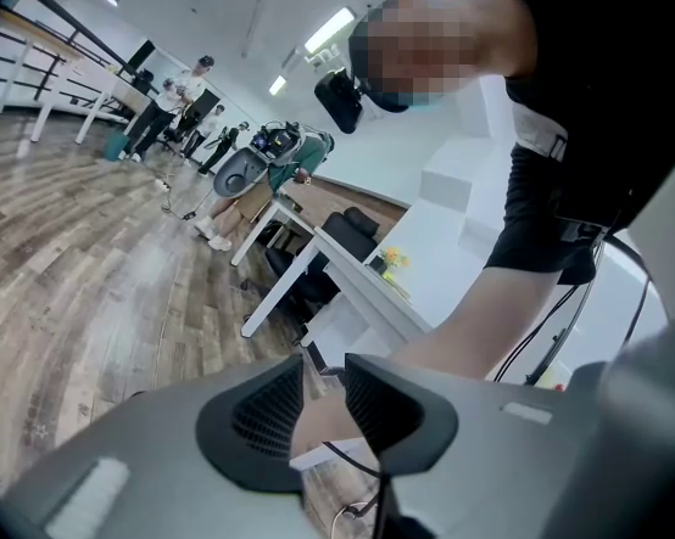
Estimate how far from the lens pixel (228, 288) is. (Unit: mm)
1212 mm from the camera.
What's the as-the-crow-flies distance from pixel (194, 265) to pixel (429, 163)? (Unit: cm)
Somewhere around 188.8 cm.
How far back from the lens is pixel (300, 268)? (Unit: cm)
It's roughly 93.7 cm from the lens.
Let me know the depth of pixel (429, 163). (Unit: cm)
121.5 cm, roughly.
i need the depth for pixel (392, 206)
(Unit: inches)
I'd estimate 67.8 in.
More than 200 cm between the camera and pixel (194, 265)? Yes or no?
No.
